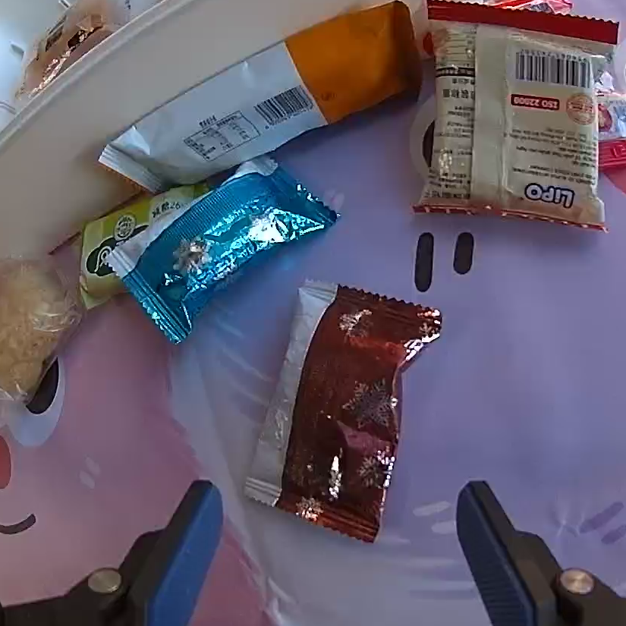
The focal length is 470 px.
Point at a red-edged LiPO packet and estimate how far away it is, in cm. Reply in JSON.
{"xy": [520, 119], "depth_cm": 13.0}
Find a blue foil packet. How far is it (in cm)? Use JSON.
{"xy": [224, 248], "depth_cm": 15.8}
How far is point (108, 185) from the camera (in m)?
0.187
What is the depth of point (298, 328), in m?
0.156
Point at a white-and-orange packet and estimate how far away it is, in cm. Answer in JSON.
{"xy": [277, 104], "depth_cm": 14.8}
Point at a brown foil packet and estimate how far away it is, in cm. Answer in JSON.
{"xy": [345, 407], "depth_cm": 14.8}
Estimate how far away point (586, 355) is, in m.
0.142
